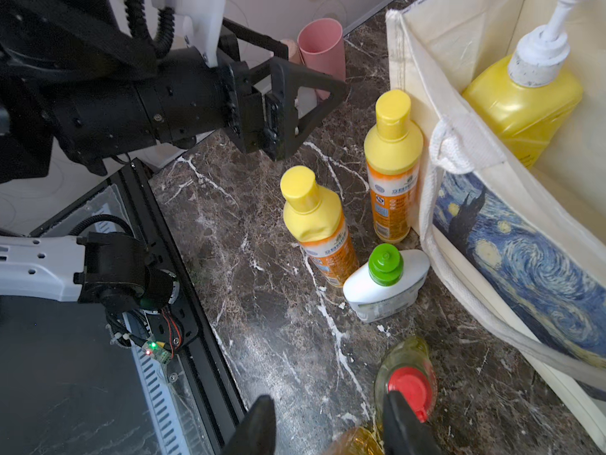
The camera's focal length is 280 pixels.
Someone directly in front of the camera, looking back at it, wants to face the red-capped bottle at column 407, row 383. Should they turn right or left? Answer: left
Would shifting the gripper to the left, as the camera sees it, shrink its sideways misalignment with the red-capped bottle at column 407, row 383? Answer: no
